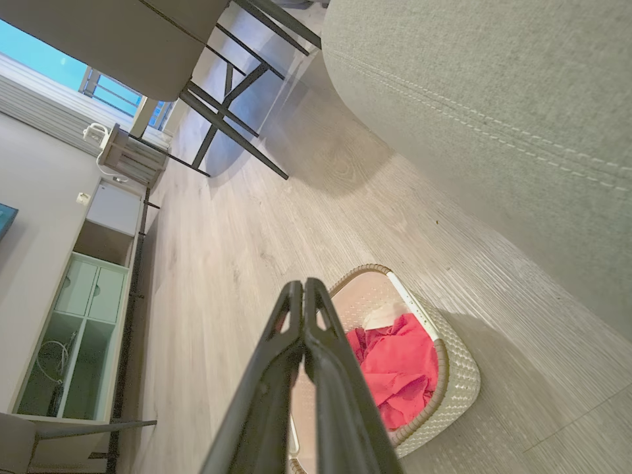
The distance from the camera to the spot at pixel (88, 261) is 1.79 metres.
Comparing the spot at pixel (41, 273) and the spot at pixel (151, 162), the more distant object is the spot at pixel (151, 162).
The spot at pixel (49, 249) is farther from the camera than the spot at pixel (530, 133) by 1.88 metres.
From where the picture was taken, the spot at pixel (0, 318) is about 1.58 metres away.
